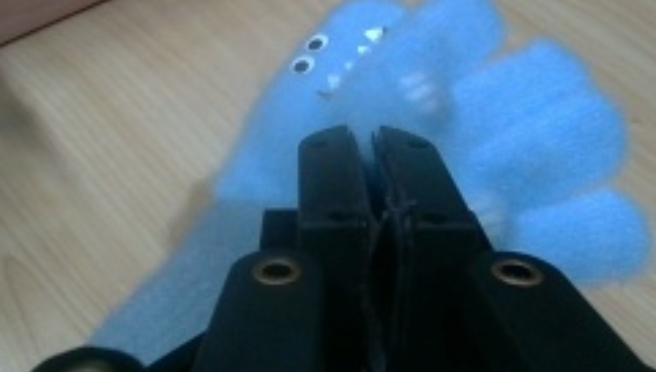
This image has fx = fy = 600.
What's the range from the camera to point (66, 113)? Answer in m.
0.294 m.

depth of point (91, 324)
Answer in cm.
The depth is 24.2 cm.

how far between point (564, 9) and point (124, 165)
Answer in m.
They're about 0.275 m apart.

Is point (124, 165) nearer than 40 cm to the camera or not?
Yep.

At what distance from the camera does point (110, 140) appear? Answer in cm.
Close to 28.8 cm.

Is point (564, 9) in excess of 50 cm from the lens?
Nope.

